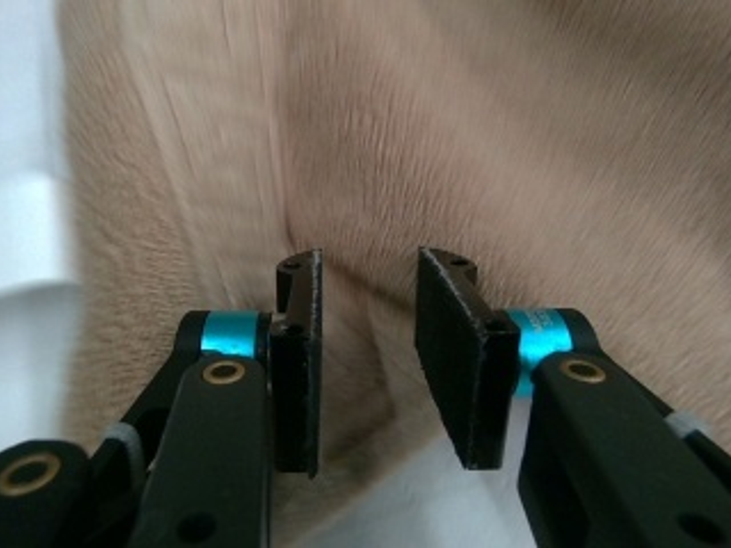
Would you say the towel at pixel (521,138) sits under 300 mm away from the camera? (Y/N)
Y
How much farther from the viewer is pixel (464,181) than pixel (405,471)? Answer in millimetres. Tell me briefly.
Pixel (464,181) is more remote from the camera than pixel (405,471) by 28 mm.
how far away is pixel (485,254) from the camera in this shot
Answer in millimetres. Tell me briefly.
The distance from the camera to pixel (485,254) is 131 mm.
